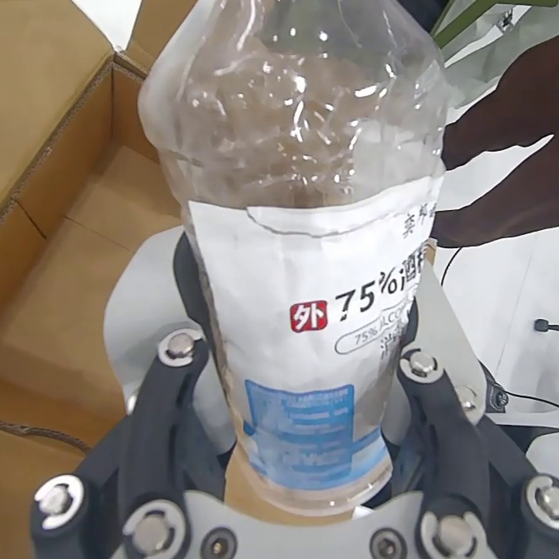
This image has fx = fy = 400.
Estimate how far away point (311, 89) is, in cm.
6.4
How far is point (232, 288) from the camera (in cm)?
8.1
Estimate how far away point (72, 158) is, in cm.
35.7
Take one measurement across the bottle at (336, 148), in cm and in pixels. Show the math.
Physical size ≈ 5.4 cm
Endpoints: (175, 195), (445, 117)
Size in the image = √((445 - 175)² + (195 - 117)²) = 281 px
